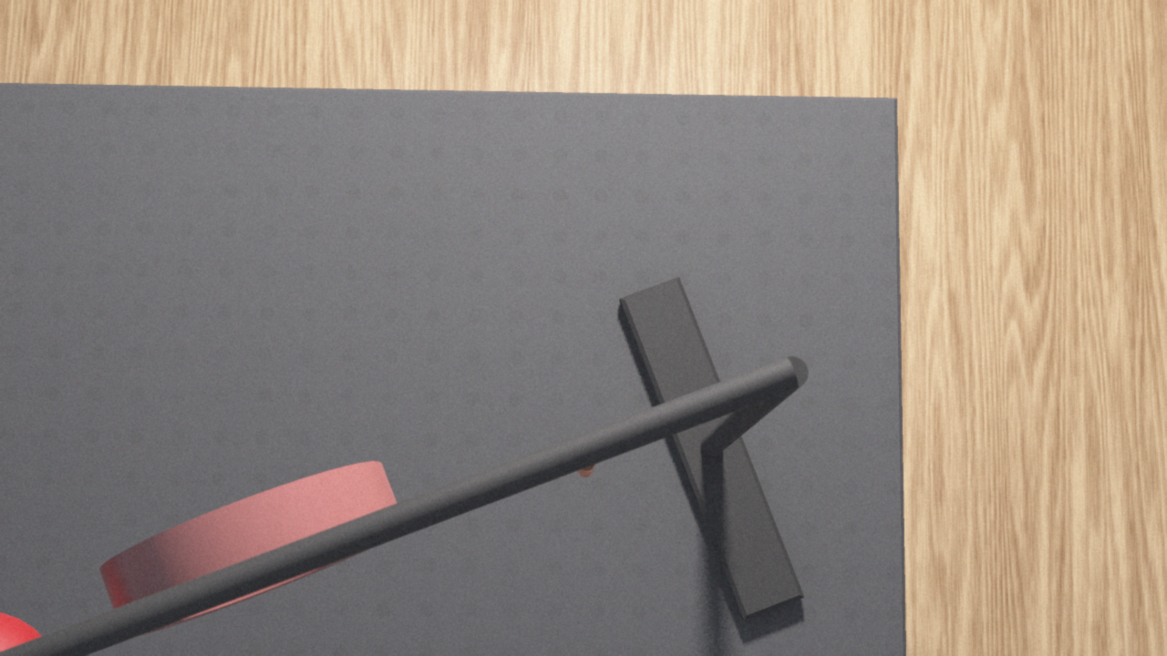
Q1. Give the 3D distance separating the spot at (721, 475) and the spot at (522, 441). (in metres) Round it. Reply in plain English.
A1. About 0.09 metres apart.

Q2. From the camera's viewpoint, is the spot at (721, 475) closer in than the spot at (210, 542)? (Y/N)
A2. N

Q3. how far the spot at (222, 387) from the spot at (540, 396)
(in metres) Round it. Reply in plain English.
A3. Around 0.15 metres, point to point.

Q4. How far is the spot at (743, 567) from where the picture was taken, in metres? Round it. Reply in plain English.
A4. The spot at (743, 567) sits about 0.82 metres away.

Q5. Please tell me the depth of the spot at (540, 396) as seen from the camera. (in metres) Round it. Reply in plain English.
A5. Maybe 0.84 metres.

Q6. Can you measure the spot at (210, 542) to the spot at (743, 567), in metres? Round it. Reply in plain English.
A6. They're about 0.33 metres apart.

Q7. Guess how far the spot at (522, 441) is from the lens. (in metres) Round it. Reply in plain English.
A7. Roughly 0.84 metres.

